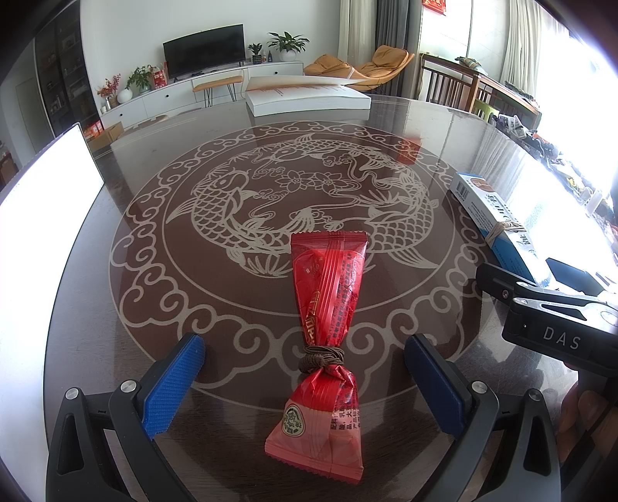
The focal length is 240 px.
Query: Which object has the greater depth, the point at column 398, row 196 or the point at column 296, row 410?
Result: point at column 398, row 196
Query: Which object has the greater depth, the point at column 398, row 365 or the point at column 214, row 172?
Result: point at column 214, row 172
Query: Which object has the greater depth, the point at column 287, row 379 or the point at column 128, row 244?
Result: point at column 128, row 244
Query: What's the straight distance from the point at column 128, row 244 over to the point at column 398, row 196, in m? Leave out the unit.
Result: 0.232
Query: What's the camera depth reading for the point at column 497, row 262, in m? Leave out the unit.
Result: 0.146
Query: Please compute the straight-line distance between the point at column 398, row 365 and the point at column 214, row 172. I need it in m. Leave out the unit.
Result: 0.225
